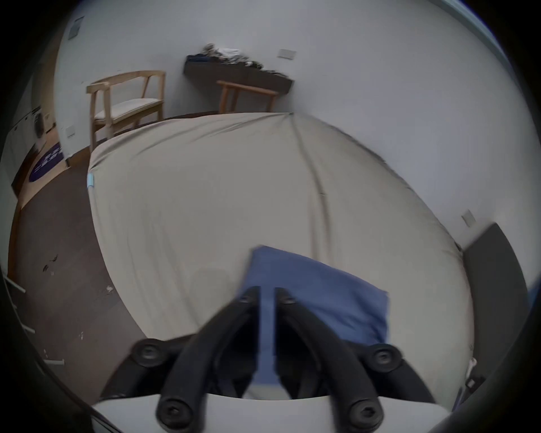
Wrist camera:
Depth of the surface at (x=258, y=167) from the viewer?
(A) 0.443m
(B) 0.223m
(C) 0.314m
(A) 0.443m
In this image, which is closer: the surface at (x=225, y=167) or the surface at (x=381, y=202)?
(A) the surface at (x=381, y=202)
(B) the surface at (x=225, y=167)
(B) the surface at (x=225, y=167)
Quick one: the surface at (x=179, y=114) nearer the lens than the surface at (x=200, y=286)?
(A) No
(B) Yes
(A) No
